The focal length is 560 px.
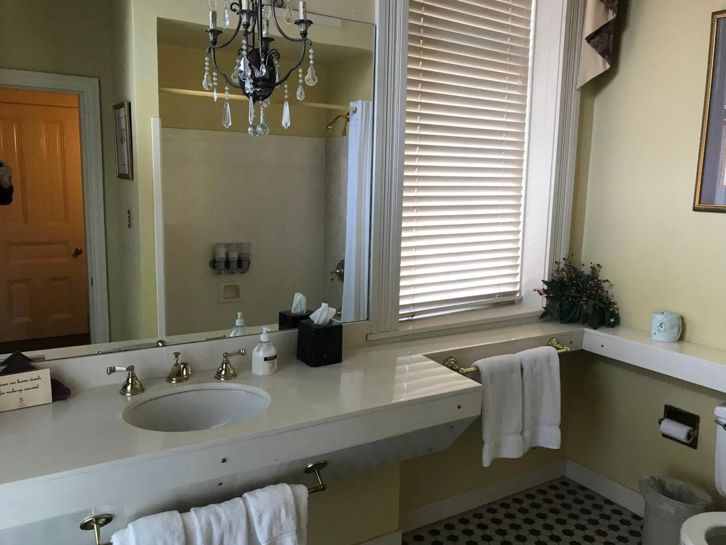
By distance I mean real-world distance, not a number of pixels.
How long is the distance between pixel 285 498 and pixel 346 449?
8.2 inches

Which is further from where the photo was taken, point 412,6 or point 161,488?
point 412,6

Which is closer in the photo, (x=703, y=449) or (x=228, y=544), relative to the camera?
(x=228, y=544)

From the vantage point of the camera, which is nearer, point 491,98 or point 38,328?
point 38,328

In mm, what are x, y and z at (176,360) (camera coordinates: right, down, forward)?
(-556, 262, 1661)

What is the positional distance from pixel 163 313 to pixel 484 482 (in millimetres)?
1661

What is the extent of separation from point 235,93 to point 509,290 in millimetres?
1497

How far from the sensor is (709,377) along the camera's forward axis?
6.50ft

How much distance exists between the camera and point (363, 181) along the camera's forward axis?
2001 millimetres

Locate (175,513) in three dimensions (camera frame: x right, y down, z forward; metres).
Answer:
(-0.42, 0.55, 1.27)

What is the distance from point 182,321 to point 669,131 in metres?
1.98

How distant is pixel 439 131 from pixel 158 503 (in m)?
1.64

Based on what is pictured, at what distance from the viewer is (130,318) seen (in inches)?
64.9

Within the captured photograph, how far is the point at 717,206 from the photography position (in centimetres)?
208

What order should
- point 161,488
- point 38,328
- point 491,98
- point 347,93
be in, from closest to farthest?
point 161,488 → point 38,328 → point 347,93 → point 491,98

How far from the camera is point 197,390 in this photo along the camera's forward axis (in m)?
1.61

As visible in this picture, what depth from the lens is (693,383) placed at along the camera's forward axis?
2.21 m

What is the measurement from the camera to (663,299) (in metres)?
2.30

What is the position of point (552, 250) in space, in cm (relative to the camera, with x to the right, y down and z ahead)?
(84, -10, 248)

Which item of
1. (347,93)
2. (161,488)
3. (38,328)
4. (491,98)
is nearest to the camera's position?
(161,488)

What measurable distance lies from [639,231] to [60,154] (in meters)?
2.16

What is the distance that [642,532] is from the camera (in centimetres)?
232

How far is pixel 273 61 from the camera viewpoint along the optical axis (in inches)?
66.9
